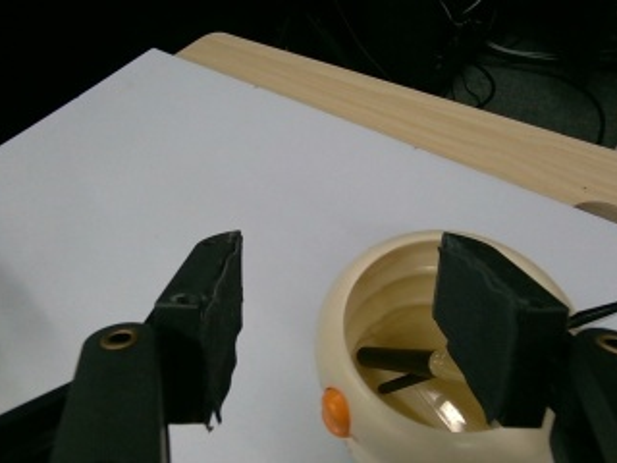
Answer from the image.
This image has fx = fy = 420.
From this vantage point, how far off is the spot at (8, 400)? Roughly 27.8 centimetres
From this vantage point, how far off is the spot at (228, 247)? Roughly 9.1 centimetres
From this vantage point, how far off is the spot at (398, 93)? Roughly 44.9 centimetres
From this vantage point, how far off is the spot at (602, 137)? Roughly 124.4 centimetres
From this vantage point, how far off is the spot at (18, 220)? Roughly 39.0 centimetres
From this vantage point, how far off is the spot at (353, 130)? Roughly 38.9 centimetres
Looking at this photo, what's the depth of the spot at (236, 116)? Roughly 43.3 centimetres
